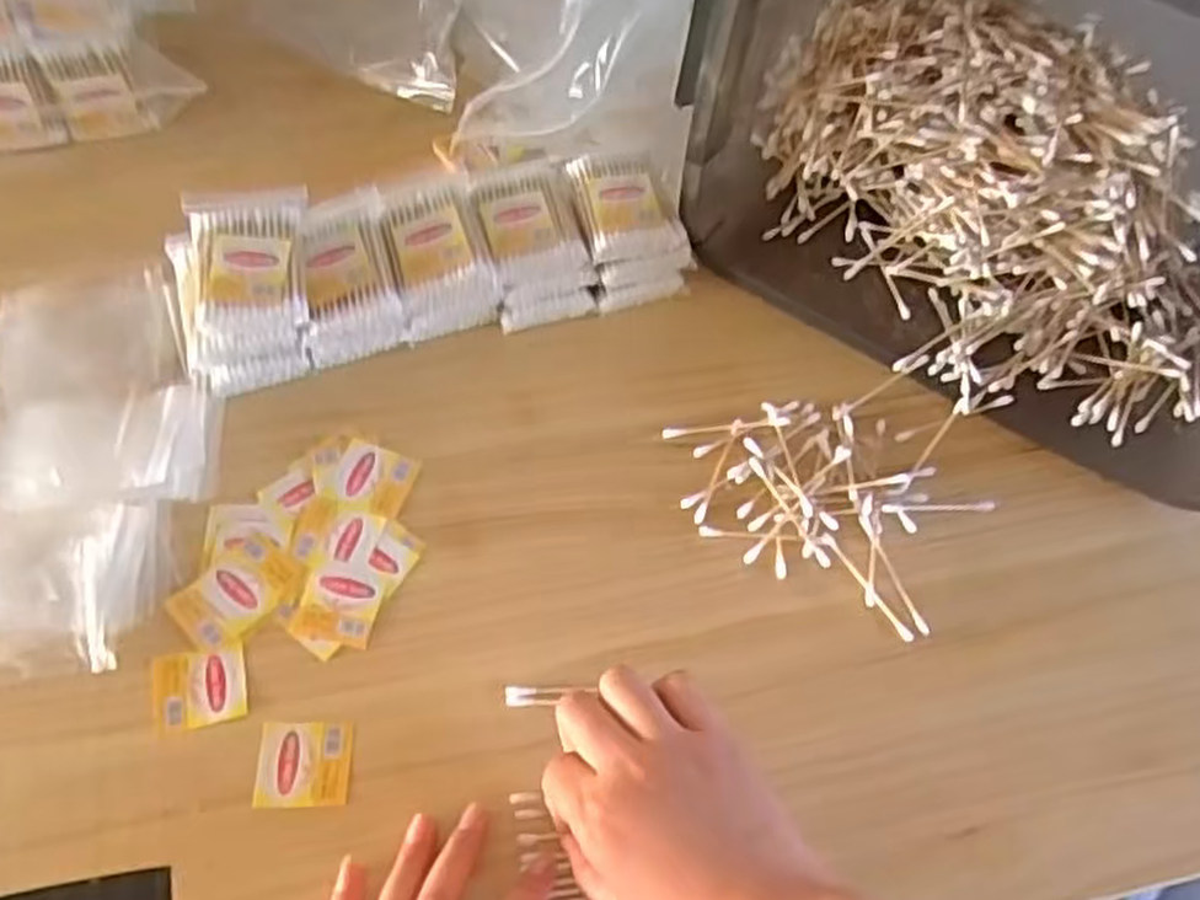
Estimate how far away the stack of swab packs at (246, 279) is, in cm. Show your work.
Edge pixels: (234, 191), (234, 396)
Real span ≈ 11.6 cm
Span in pixels = 396 - 191 = 205 px
Focal length ≈ 960 px
Depth = focal length * real span / span in pixels = 960 * 11.6 / 205 = 54.3 cm
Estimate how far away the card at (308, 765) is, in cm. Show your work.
Edge pixels: (256, 767), (351, 767)
Real span ≈ 4.6 cm
Span in pixels = 351 - 256 = 95 px
Depth = focal length * real span / span in pixels = 960 * 4.6 / 95 = 46.5 cm
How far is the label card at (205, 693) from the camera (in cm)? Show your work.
Edge pixels: (151, 688), (247, 688)
Real span ≈ 4.8 cm
Span in pixels = 247 - 151 = 96 px
Depth = focal length * real span / span in pixels = 960 * 4.8 / 96 = 48.0 cm
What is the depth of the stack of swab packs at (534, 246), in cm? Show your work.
Edge pixels: (517, 164), (554, 322)
Real span ≈ 9.9 cm
Span in pixels = sqrt((554 - 517)^2 + (322 - 164)^2) = 162 px
Depth = focal length * real span / span in pixels = 960 * 9.9 / 162 = 58.7 cm
